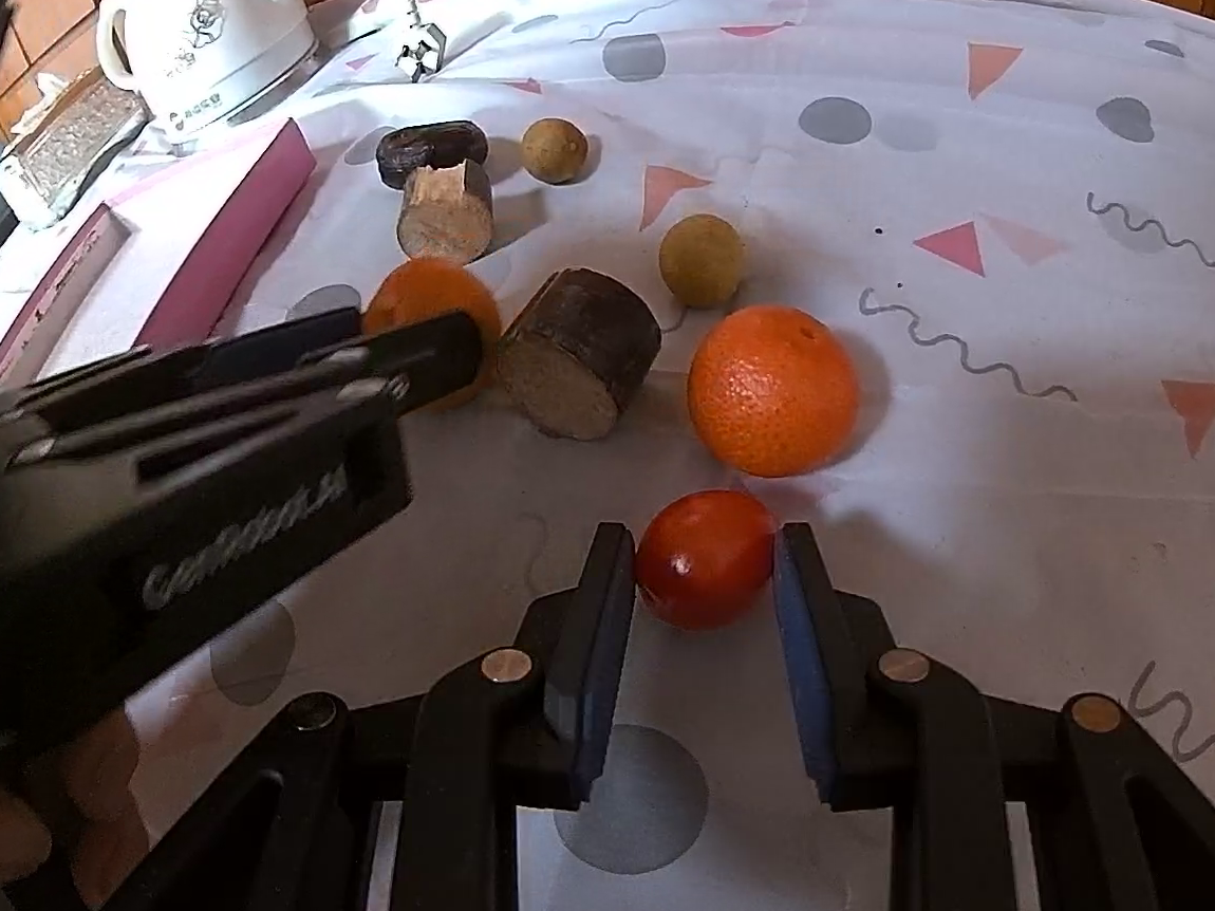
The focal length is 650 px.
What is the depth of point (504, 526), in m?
0.147
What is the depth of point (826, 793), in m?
0.064
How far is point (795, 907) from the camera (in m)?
0.088
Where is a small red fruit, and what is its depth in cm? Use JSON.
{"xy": [707, 559], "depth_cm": 11.3}
